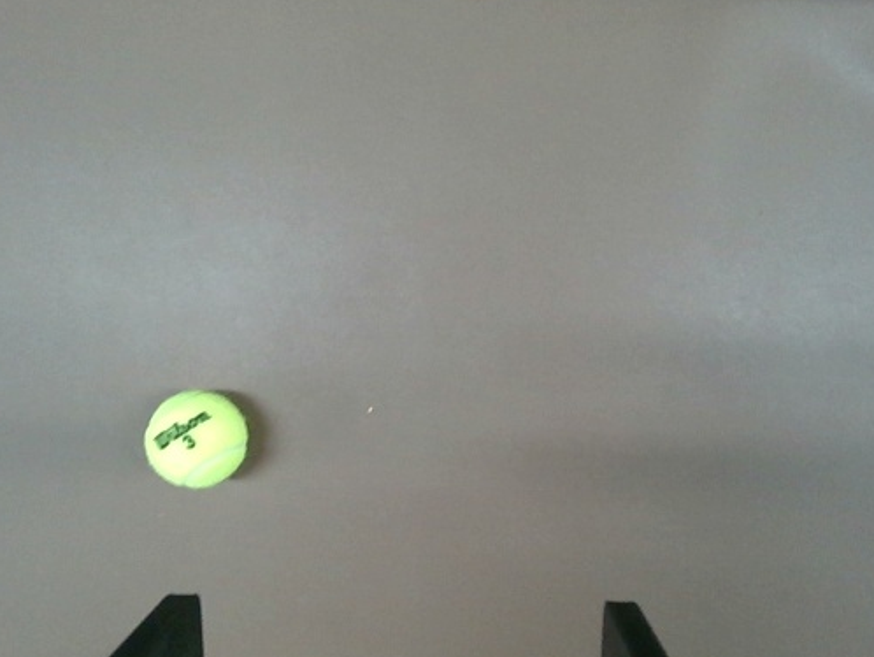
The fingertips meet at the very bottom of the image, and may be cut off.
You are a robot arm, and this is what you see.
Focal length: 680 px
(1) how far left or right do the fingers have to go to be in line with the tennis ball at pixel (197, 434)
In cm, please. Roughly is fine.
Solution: 16 cm to the left or so.
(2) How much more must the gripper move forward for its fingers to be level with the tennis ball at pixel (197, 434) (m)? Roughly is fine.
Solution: 0.29 m from the fingertips.
